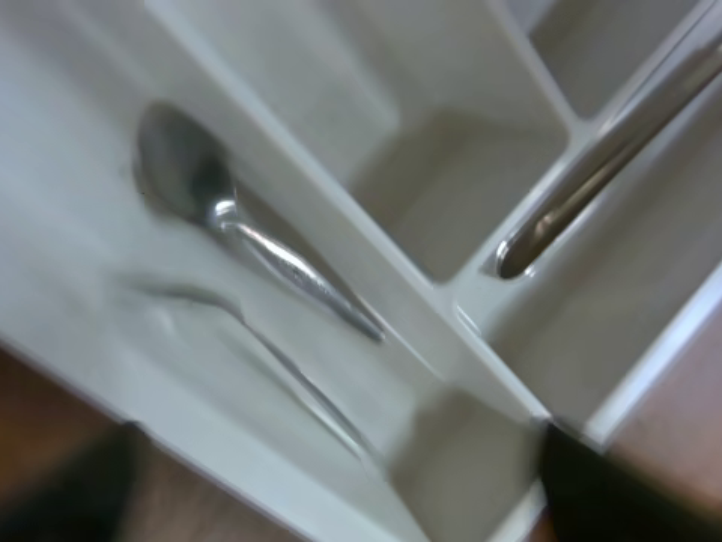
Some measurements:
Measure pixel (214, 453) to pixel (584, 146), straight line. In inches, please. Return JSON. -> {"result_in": 6.7}
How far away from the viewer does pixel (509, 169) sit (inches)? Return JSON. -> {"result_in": 7.5}
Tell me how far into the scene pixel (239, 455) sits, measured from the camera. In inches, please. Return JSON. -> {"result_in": 6.4}
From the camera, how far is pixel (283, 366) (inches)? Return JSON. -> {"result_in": 8.1}
